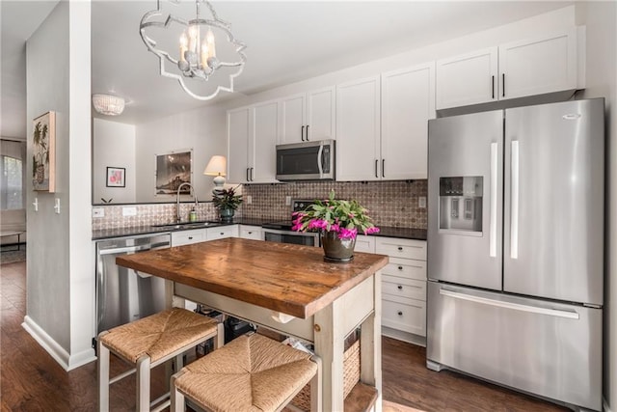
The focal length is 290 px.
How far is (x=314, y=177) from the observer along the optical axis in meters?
3.22

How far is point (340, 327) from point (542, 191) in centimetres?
150

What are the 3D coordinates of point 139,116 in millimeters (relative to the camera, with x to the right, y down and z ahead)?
(-3079, -1631, 5340)

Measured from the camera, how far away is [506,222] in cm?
186

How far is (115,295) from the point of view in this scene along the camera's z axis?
2.39 metres

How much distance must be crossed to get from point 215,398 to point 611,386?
2.09 m

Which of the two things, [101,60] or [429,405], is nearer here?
[429,405]

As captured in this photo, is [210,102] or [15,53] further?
[210,102]

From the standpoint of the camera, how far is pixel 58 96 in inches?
86.4

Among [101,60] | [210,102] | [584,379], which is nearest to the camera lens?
[584,379]

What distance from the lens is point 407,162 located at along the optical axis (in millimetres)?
2754

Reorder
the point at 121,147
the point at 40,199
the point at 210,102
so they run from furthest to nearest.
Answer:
the point at 121,147 > the point at 210,102 > the point at 40,199

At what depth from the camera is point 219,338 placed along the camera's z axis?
4.84 ft

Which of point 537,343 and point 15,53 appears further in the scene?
point 15,53

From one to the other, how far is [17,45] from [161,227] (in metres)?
2.12

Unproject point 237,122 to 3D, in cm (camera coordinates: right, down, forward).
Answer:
(-96, -114, 399)

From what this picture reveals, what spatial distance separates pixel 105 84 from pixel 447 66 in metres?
4.07

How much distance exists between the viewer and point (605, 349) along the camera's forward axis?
1.68 meters

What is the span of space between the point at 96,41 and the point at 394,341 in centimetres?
386

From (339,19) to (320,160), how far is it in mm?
1292

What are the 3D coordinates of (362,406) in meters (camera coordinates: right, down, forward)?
(0.27, 1.01, 1.49)

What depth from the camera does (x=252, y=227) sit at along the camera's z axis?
362 centimetres

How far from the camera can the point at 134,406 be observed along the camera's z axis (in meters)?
1.73
